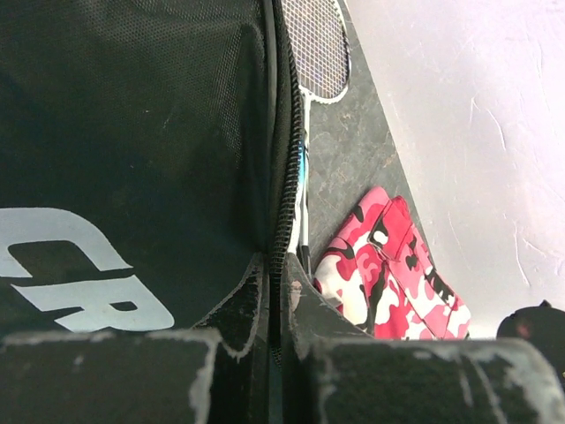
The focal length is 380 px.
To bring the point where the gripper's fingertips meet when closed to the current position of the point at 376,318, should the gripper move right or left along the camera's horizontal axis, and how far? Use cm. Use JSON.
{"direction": "right", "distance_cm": 12.9}

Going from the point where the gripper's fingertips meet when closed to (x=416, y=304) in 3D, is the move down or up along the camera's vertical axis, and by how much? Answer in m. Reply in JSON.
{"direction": "down", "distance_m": 0.121}

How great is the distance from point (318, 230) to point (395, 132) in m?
0.34

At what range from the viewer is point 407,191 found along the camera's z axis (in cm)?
71.1

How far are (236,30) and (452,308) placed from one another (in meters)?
0.64

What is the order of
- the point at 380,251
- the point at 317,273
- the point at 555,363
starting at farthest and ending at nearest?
the point at 380,251, the point at 317,273, the point at 555,363

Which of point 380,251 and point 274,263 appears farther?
point 380,251

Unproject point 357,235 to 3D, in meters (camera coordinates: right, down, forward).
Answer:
(0.104, 0.032, 0.528)

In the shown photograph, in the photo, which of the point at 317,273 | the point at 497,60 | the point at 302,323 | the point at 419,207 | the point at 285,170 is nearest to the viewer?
the point at 302,323

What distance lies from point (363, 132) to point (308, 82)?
0.460 ft

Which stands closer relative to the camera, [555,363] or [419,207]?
[555,363]

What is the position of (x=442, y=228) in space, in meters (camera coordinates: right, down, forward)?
(0.312, 0.032, 0.743)

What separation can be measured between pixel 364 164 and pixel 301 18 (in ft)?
0.79

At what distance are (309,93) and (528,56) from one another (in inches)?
13.57

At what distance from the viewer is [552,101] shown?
578mm

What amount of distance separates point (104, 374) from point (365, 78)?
71.3 cm

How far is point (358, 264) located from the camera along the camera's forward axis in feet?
1.67

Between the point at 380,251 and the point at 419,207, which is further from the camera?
the point at 419,207

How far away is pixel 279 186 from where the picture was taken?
120mm

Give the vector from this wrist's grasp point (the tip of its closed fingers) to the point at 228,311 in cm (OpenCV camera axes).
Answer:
(-1.0, 0.4, -6.1)

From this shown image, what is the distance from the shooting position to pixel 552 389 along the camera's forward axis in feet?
0.10

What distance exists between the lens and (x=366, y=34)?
71.0 centimetres

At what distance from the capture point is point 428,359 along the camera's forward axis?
3.2 cm

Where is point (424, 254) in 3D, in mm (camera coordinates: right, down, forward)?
(233, 70, 626)

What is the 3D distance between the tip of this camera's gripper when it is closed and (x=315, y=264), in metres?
0.34

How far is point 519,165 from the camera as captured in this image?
63.0 cm

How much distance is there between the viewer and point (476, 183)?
68.1cm
